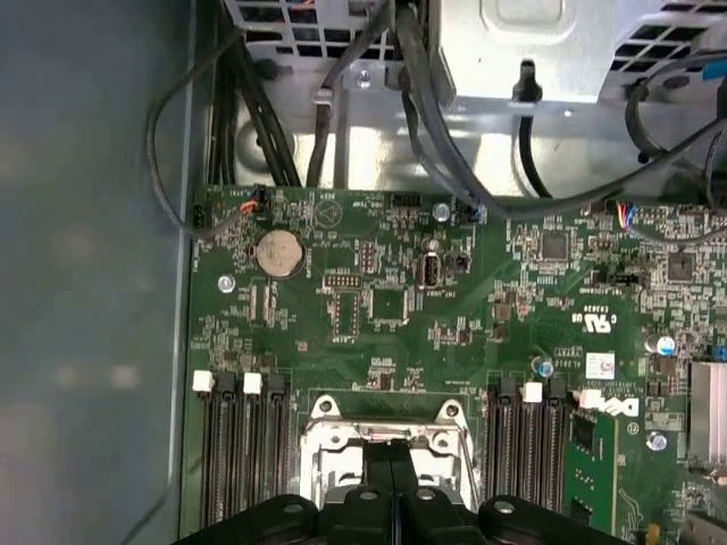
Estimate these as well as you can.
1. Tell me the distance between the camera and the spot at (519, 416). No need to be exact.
20 centimeters
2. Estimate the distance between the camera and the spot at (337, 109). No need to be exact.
22 centimeters
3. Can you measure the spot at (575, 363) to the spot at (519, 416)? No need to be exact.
3 centimeters
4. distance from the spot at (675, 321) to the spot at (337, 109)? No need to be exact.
18 centimeters
